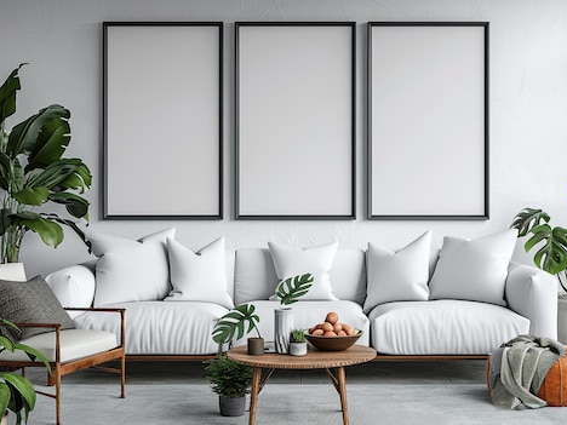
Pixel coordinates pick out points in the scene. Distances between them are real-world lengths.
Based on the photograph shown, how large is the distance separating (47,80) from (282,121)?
187cm

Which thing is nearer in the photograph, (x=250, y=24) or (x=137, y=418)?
(x=137, y=418)

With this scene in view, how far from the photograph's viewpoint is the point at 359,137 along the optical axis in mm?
5887

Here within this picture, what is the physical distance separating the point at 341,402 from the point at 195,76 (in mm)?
3004

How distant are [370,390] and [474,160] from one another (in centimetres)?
218

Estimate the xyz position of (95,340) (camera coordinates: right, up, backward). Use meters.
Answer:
(-1.04, -0.71, -4.20)

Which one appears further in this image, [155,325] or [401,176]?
[401,176]

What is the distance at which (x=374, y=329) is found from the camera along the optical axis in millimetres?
4743

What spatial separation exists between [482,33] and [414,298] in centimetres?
221

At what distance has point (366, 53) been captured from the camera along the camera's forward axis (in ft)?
19.3

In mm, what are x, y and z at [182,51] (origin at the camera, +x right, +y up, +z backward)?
(-789, 1258, -5908)

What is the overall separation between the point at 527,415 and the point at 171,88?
3.55 m

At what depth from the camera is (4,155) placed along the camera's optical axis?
17.0ft

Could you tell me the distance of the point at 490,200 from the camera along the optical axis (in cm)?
589

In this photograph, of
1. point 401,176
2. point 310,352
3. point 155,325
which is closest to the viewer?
point 310,352

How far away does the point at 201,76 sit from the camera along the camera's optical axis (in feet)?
19.3

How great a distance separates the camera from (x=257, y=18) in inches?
233

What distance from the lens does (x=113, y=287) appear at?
514 cm

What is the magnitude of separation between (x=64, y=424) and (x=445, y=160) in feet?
11.3

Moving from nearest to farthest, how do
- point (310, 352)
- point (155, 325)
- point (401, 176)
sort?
point (310, 352) → point (155, 325) → point (401, 176)

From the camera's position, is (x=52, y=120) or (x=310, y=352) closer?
(x=310, y=352)

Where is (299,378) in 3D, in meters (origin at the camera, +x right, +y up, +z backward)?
(0.11, -1.08, -4.93)

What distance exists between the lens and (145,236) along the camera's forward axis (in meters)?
5.65
